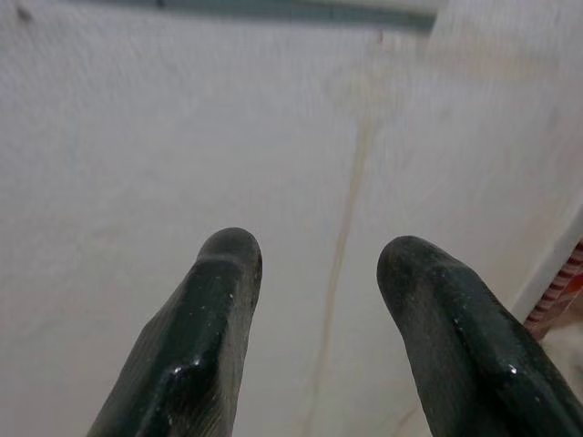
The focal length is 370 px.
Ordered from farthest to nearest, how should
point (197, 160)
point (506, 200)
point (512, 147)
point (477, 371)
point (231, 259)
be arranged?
point (506, 200), point (512, 147), point (197, 160), point (231, 259), point (477, 371)

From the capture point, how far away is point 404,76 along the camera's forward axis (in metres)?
0.231

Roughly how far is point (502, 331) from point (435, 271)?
1.8 centimetres

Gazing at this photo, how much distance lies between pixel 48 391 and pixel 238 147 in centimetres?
22.9

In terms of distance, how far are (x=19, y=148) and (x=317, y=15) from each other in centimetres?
15.8

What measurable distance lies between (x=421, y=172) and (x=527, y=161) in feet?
0.407

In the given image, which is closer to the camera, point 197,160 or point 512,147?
point 197,160

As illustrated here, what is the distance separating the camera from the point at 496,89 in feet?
0.877

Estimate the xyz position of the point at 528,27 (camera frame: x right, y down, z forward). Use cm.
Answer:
(15.6, -12.7, 24.6)

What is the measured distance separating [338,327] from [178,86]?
0.272 m

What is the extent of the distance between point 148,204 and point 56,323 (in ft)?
0.342

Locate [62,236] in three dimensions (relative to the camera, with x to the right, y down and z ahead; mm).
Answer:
(-129, 10, 205)

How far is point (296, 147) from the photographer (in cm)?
23.1

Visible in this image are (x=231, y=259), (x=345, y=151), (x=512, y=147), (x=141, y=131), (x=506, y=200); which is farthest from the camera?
(x=506, y=200)

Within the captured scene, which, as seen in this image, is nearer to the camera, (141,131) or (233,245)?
(233,245)

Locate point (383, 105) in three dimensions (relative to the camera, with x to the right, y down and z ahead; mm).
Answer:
(57, -72, 237)

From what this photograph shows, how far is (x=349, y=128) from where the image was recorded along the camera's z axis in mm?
238

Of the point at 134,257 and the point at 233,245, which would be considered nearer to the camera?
the point at 233,245

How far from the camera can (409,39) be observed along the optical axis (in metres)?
0.217

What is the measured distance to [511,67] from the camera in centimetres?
26.1

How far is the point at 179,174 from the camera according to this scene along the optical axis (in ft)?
0.691

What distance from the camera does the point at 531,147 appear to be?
0.323 metres

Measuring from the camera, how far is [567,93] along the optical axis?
0.986 feet
